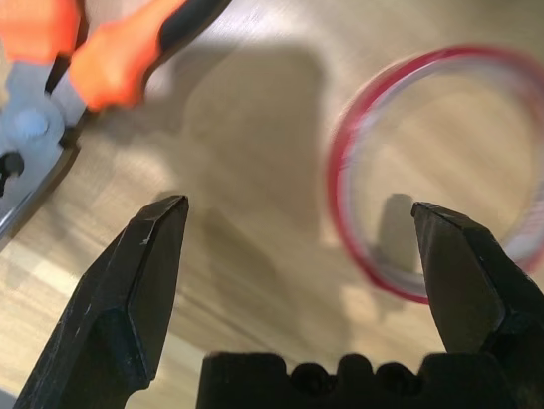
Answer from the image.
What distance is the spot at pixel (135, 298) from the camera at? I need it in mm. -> Roughly 80 mm.
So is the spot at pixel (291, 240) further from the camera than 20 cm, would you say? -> No.
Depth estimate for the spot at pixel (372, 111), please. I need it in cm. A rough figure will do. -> Roughly 14 cm.
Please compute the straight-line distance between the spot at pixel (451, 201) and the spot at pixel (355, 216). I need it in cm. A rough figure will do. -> Roughly 4 cm.
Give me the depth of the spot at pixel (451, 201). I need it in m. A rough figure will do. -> Roughly 0.15 m.
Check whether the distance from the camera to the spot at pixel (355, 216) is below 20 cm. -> Yes.
